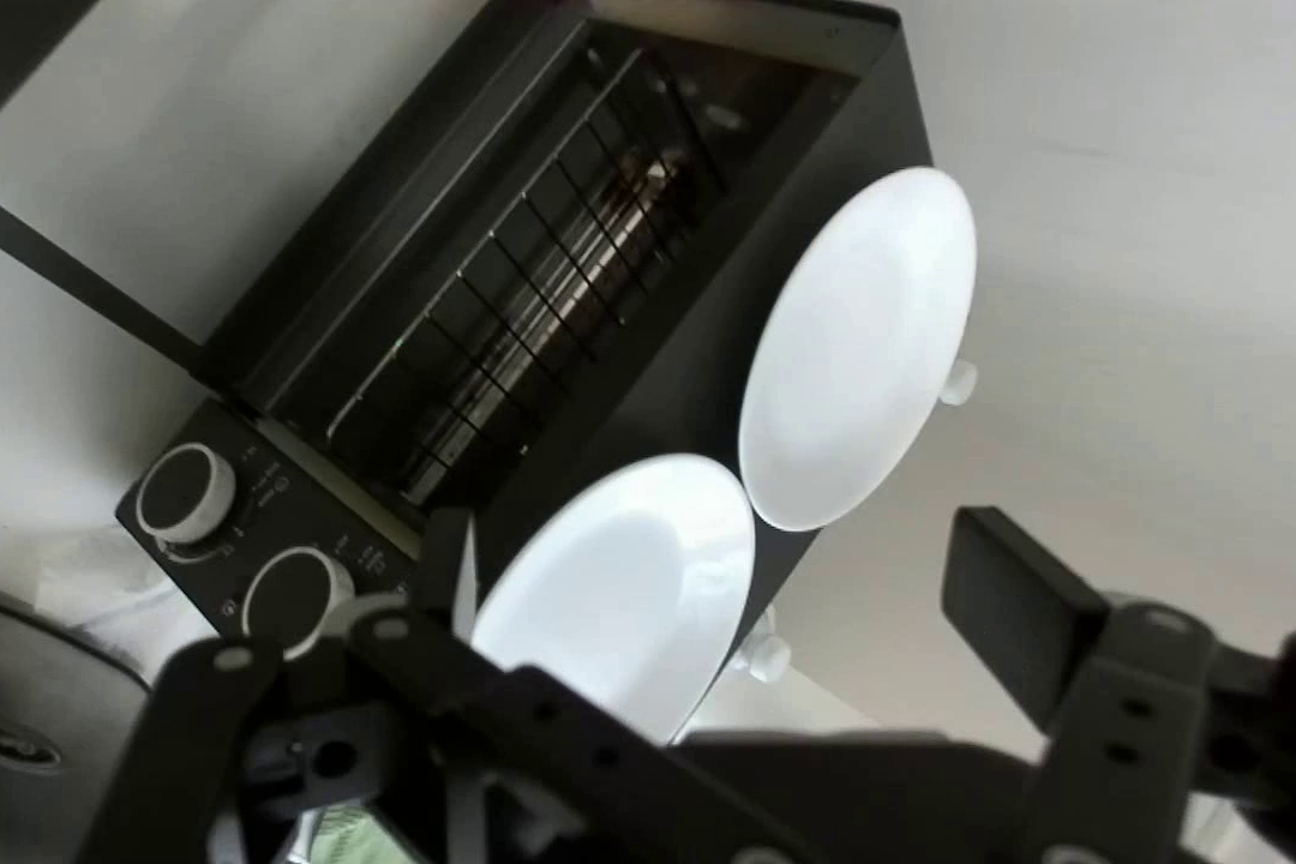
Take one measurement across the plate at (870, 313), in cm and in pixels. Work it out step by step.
True span ≈ 16.5 cm
Edge pixels: (766, 521), (950, 176)
Span in pixels = sqrt((950 - 766)^2 + (521 - 176)^2) = 391 px
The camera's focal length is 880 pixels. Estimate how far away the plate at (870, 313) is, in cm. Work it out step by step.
Depth = focal length * true span / span in pixels = 880 * 16.5 / 391 = 37.1 cm
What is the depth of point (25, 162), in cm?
33.2
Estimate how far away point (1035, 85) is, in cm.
86.3
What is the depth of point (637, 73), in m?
0.420
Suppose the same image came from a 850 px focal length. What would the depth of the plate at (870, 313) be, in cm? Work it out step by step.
Depth = focal length * true span / span in pixels = 850 * 16.5 / 391 = 35.9 cm
